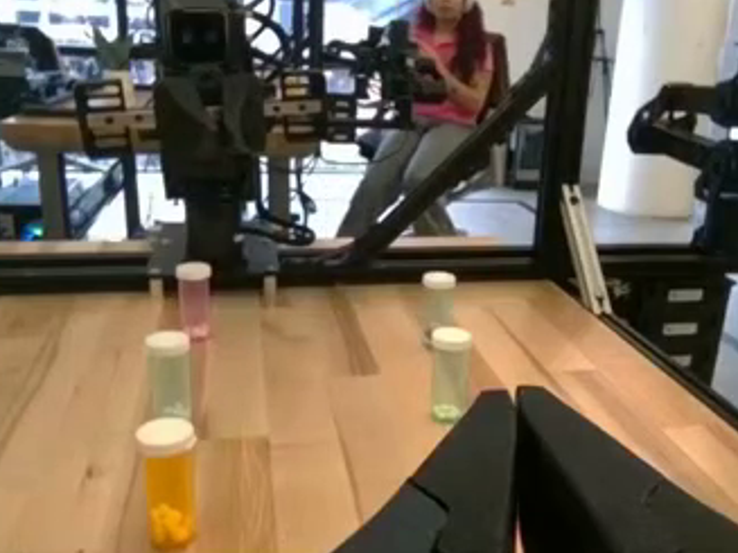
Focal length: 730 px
**Question:** Where along the depth axis is pixel 57,181, counting from the camera? Reply in plain English.
**Answer:** About 200.1 cm from the camera.

**Question:** From where this photo was taken, how far away is pixel 62,150? Reply in plain English.
**Answer:** Roughly 192.3 cm from the viewpoint.

**Question:** Give the depth of pixel 470,281 relative to the camera. Reply in plain English.
**Answer:** 80.0 cm from the camera.

**Question:** What's the camera depth reading for pixel 159,364? Reply in plain English.
**Answer:** Maybe 46.6 cm.

**Question:** depth from camera for pixel 511,493
Reply in plain English.
**Answer:** It's roughly 7.3 cm from the lens.

